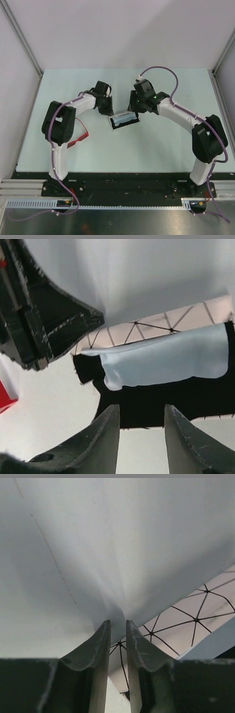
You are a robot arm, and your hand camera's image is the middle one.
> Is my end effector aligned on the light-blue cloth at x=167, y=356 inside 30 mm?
no
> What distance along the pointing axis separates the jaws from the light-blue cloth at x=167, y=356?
89 mm
